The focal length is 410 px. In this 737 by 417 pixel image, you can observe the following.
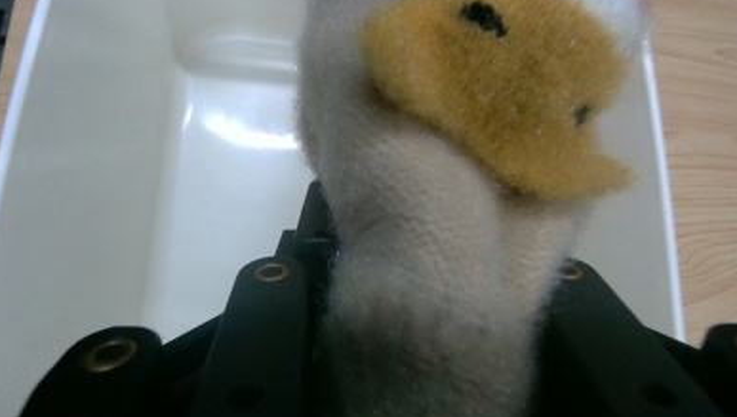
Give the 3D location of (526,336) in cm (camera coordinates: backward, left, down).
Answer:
(-6.5, -2.5, 2.0)

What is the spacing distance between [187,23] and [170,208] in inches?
3.65

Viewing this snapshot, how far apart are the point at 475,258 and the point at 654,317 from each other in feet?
0.77

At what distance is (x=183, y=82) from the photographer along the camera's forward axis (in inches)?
8.44

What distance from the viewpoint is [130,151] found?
18.8cm

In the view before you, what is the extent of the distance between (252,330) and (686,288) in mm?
280

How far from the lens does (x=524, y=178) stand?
65 mm

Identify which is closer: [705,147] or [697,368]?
[697,368]

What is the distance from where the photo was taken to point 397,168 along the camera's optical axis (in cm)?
6.3

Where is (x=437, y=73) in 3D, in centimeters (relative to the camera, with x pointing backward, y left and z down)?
(-6.3, -1.0, -2.0)

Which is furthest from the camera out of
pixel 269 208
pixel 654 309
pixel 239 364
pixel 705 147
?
pixel 705 147

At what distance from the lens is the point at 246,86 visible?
22.0cm

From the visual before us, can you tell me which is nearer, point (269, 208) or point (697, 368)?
point (697, 368)

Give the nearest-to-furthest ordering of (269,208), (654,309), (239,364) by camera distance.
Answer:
(239,364)
(269,208)
(654,309)

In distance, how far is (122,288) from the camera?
0.19 m

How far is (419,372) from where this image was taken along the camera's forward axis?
61mm

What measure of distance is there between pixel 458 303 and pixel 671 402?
0.094 feet

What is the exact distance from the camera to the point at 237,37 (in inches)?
8.68

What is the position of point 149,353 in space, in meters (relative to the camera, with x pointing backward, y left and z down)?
(-0.061, 0.033, 0.022)

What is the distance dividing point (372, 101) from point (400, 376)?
0.04 m

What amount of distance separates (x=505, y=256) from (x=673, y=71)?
296 millimetres

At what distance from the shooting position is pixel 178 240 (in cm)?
20.2
